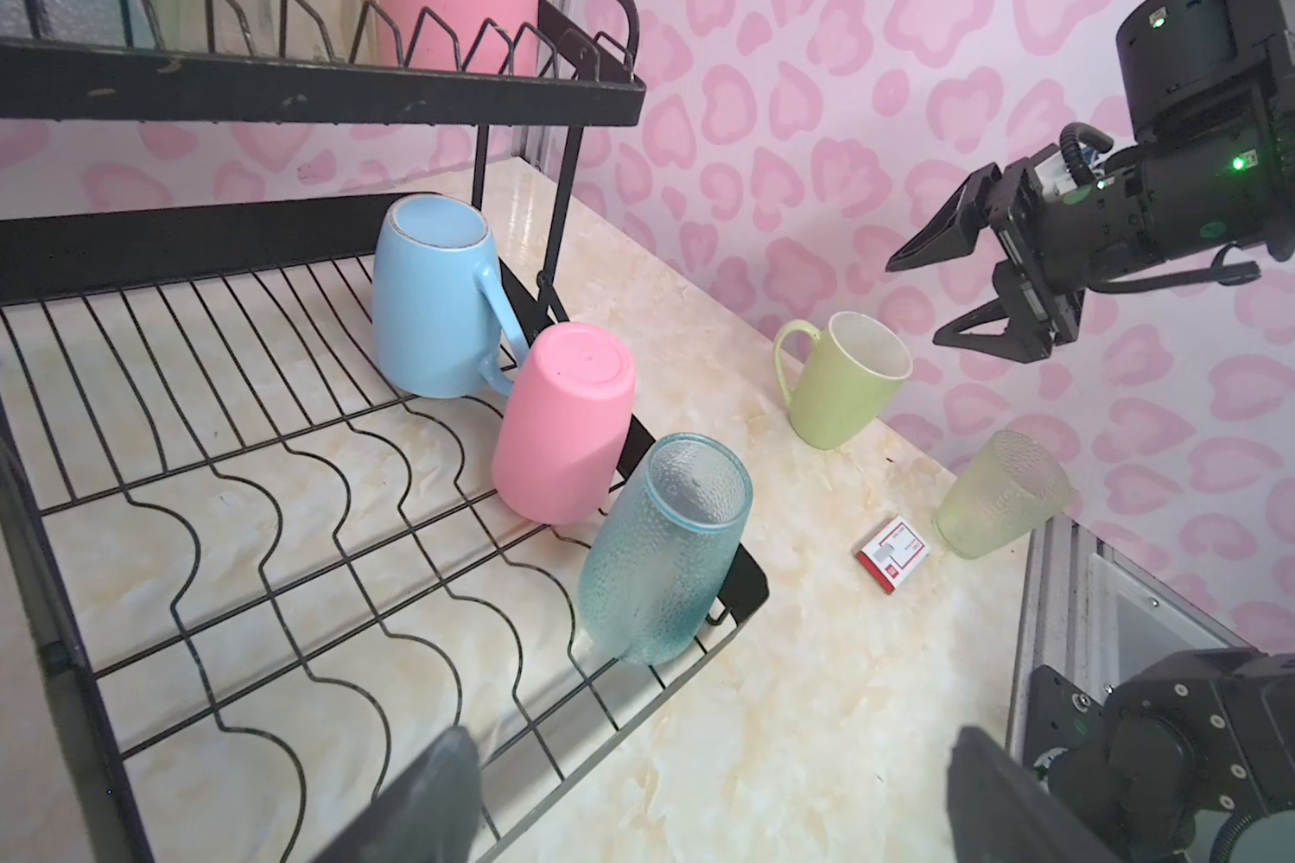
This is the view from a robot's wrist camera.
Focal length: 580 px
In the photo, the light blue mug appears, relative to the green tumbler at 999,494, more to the left.
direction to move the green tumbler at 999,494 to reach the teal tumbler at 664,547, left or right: left
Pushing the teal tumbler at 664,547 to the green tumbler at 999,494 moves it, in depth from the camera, farther
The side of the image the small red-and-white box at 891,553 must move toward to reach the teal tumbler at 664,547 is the left.
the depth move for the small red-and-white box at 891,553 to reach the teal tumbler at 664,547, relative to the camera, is closer
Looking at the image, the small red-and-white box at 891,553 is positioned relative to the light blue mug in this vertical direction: down.
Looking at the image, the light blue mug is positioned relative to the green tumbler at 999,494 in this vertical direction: up.
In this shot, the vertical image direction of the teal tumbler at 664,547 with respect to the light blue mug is down.
